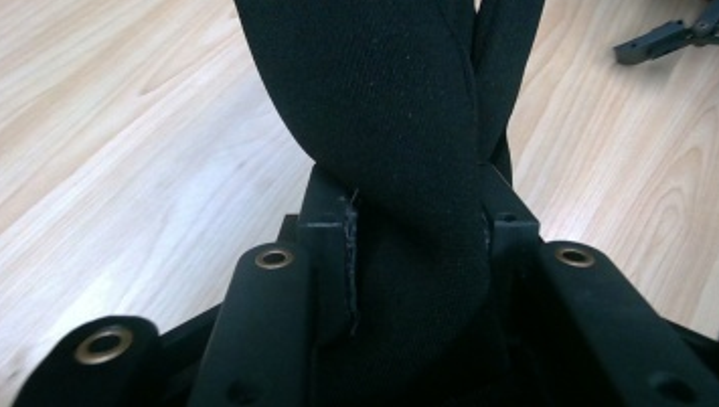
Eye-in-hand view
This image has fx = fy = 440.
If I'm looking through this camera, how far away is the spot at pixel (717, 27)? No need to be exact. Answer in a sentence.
Relative to the camera, the spot at pixel (717, 27) sits at a depth of 26 centimetres.
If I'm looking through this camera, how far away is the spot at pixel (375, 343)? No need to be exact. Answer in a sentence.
Relative to the camera, the spot at pixel (375, 343) sits at a depth of 9 centimetres.
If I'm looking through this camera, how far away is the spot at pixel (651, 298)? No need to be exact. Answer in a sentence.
Relative to the camera, the spot at pixel (651, 298) sits at a depth of 25 centimetres.
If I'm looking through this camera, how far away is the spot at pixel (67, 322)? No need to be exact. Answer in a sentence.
Relative to the camera, the spot at pixel (67, 322) sits at a depth of 21 centimetres.
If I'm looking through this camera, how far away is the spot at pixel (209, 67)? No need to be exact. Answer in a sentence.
Relative to the camera, the spot at pixel (209, 67) sits at a depth of 27 centimetres.
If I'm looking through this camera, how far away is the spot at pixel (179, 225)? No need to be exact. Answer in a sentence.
Relative to the camera, the spot at pixel (179, 225) sits at a depth of 24 centimetres.
